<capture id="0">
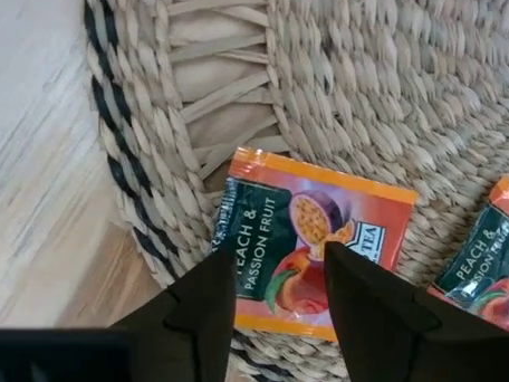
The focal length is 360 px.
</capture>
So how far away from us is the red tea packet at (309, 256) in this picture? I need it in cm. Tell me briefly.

Its depth is about 13.4 centimetres.

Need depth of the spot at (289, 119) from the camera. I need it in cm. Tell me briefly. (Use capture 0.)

13.9 centimetres or so.

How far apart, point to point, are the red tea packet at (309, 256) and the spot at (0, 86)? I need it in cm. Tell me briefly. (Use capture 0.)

Somewhere around 12.3 centimetres.

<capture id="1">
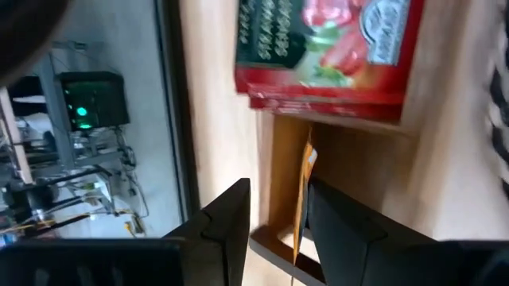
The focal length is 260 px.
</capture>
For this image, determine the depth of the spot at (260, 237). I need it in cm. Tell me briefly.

Roughly 14.7 centimetres from the viewpoint.

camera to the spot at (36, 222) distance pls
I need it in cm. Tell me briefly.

Somewhere near 254.8 centimetres.

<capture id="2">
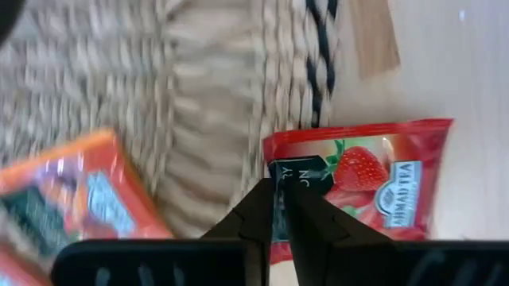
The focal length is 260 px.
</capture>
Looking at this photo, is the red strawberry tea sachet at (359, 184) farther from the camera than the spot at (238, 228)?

yes

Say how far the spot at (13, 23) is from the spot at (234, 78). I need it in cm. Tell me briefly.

It's about 8.7 centimetres.

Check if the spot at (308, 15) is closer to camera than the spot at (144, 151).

yes

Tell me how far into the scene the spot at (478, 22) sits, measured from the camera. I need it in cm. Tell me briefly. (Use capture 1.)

It's 11.0 centimetres away.

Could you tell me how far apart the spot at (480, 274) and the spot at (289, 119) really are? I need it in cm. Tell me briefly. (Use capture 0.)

About 10.3 centimetres, straight-line.

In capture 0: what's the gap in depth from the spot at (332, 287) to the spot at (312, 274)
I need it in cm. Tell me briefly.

The gap is 3.8 centimetres.

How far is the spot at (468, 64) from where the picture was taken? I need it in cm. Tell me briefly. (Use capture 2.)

It's 9.2 centimetres away.

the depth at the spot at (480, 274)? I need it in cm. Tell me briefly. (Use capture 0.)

It's roughly 15.1 centimetres from the lens.

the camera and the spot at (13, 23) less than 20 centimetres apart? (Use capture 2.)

yes

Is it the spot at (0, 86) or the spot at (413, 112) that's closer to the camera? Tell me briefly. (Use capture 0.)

The closer one is the spot at (0, 86).

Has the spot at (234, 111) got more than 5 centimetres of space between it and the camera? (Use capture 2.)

yes

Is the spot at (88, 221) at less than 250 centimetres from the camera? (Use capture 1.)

no

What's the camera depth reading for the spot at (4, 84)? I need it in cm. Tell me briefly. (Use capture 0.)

Somewhere near 12.2 centimetres.

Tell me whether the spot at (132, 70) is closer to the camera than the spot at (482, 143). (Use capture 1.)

no

